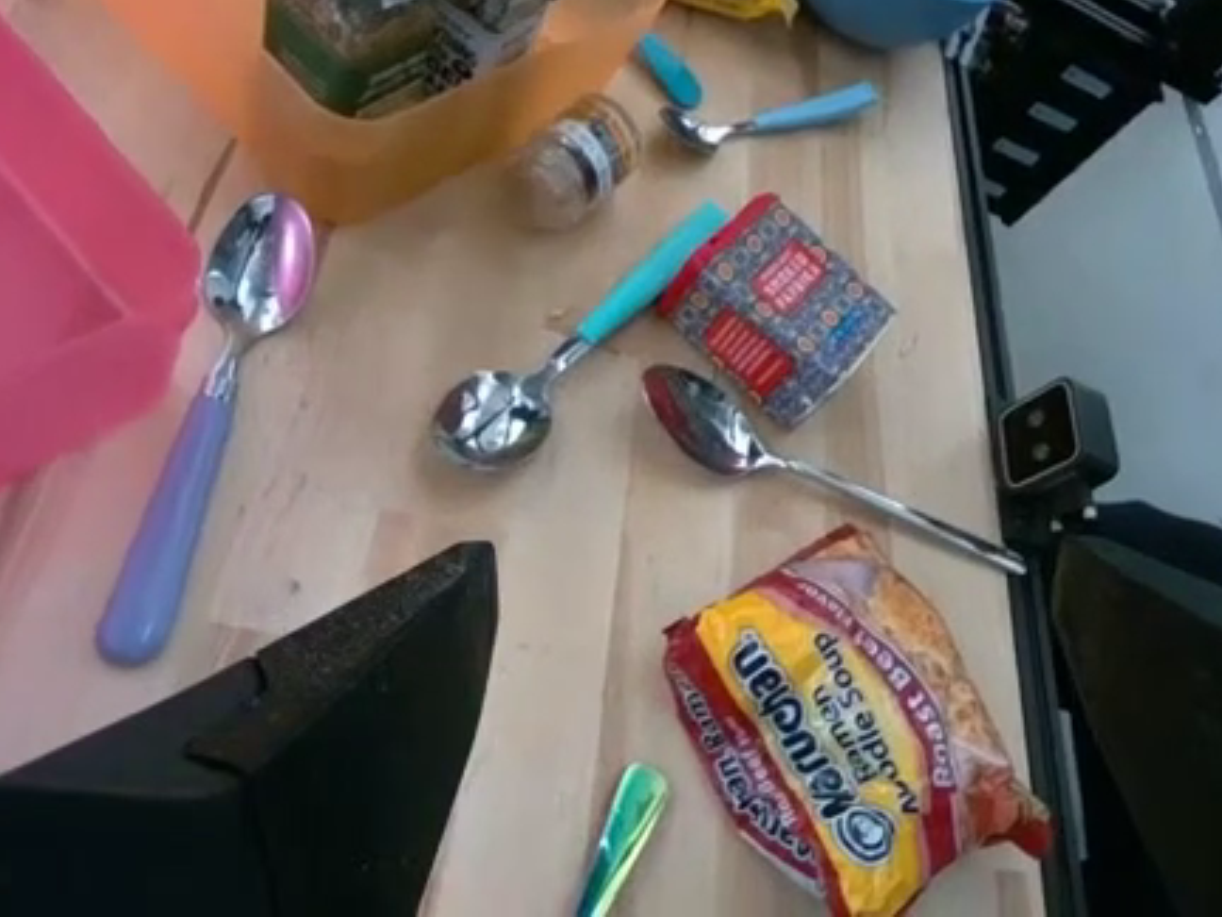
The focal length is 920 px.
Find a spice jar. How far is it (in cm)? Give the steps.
Position in the image: (346, 21)
Edge pixels: (268, 3), (432, 9)
Size in pixels = √((432 − 268)² + (9 − 3)²) = 164 px
True size ≈ 5.3 cm
Depth = focal length × true size / size in pixels = 920 × 5.3 / 164 = 29.7 cm
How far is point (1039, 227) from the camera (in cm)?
214.8
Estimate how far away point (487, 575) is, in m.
0.105
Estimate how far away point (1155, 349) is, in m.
2.129
